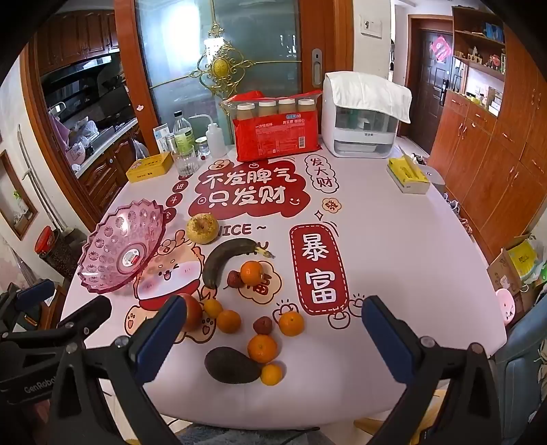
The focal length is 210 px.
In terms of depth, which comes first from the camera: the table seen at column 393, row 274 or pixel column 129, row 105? table seen at column 393, row 274
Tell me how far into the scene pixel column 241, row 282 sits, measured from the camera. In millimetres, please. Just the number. 368
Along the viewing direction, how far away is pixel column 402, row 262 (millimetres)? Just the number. 386
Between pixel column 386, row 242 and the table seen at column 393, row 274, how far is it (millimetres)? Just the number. 83
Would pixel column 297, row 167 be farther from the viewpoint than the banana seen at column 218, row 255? Yes
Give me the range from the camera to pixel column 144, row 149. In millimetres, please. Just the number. 1675
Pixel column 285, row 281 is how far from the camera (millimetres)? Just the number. 381
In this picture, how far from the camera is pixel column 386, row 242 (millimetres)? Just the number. 424
